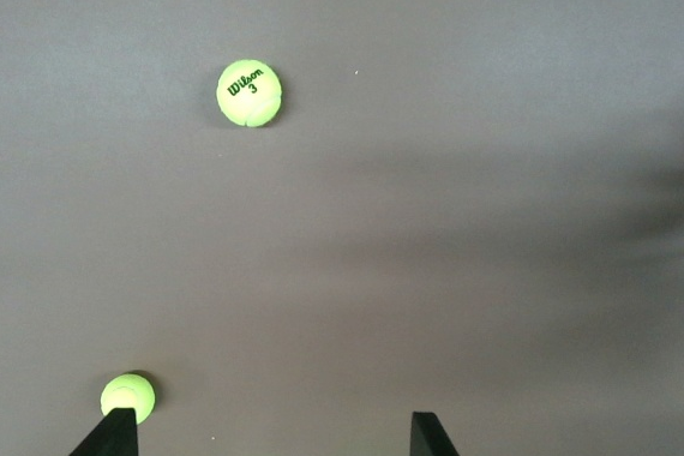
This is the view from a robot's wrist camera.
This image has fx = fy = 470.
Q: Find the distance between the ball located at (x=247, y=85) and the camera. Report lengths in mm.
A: 469 millimeters
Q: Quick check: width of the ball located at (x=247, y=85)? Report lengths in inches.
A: 2.6 inches
